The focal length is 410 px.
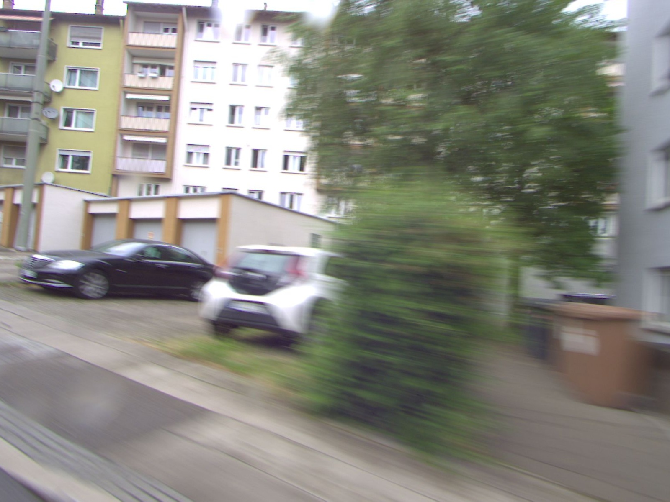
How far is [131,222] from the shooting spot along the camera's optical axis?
18752 millimetres

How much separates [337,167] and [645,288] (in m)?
8.08

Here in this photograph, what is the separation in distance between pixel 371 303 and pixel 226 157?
2646 centimetres

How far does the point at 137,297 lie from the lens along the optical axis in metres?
11.0

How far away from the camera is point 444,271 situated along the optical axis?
3.29 metres

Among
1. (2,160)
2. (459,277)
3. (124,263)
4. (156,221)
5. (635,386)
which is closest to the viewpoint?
(459,277)

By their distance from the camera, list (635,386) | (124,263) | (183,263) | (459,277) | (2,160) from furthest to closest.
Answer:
(2,160) > (183,263) > (124,263) > (635,386) > (459,277)

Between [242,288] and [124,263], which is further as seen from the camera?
[124,263]

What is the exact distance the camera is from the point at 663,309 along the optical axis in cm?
960

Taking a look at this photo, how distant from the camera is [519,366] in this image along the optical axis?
666cm

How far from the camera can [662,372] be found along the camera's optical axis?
4318 millimetres

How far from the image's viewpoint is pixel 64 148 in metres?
28.1

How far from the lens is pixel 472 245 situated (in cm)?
334

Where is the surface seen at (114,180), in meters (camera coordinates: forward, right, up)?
(27.59, -14.62, 4.47)

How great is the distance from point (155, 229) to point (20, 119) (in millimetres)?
16586

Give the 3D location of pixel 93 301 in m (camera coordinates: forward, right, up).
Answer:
(8.94, -5.23, -1.06)

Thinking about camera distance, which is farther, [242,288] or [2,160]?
[2,160]

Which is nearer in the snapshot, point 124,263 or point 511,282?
point 511,282

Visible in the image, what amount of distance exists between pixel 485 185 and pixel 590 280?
308 centimetres

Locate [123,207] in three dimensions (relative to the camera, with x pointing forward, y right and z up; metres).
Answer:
(18.81, -9.59, 1.89)

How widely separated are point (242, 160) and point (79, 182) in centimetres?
1111

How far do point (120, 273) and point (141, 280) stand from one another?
615 mm

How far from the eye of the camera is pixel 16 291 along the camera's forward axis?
866 centimetres
